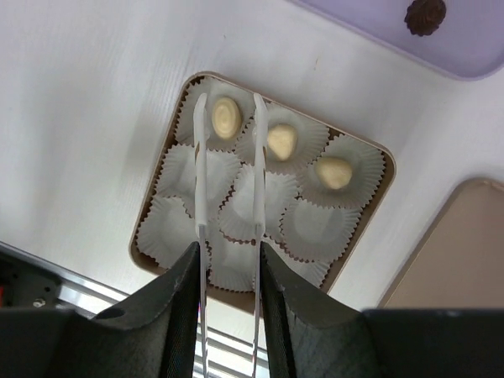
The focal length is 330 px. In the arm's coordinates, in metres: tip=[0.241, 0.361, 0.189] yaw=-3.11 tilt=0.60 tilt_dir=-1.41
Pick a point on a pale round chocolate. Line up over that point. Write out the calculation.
Pale round chocolate: pixel (227, 113)
Spot straight below the gripper: (247, 177)
Offset right in the picture ~ -0.018 m
Offset up in the picture ~ 0.059 m
Picture right, in the arm's axes = (cos(yaw), sin(yaw)) = (cos(-3.11), sin(-3.11)) = (-1.000, -0.032)
Picture up, in the arm's axes = (-sin(yaw), cos(yaw)) = (0.032, -1.000)
Move = offset right * picture right + offset up * picture up = -0.018 * (-1.000, -0.032) + 0.059 * (0.032, -1.000) = (0.020, -0.058) m
Target = tip + move = (0.241, 0.361) + (0.020, -0.058) = (0.261, 0.303) m
Distance to move = sqrt(0.020**2 + (-0.058)**2) = 0.061 m
Lined up already (within 0.02 m)? 0.061 >= 0.02, so no
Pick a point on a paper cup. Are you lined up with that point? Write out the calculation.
Paper cup: pixel (316, 231)
Spot straight below the gripper: (247, 177)
Offset right in the picture ~ 0.069 m
Offset up in the picture ~ -0.056 m
Picture right, in the arm's axes = (cos(yaw), sin(yaw)) = (cos(-3.11), sin(-3.11)) = (-1.000, -0.032)
Picture up, in the arm's axes = (-sin(yaw), cos(yaw)) = (0.032, -1.000)
Move = offset right * picture right + offset up * picture up = 0.069 * (-1.000, -0.032) + (-0.056) * (0.032, -1.000) = (-0.071, 0.054) m
Target = tip + move = (0.241, 0.361) + (-0.071, 0.054) = (0.170, 0.415) m
Distance to move = sqrt((-0.071)**2 + 0.054**2) = 0.089 m
Lined up (within 0.02 m)? 0.089 >= 0.02, so no
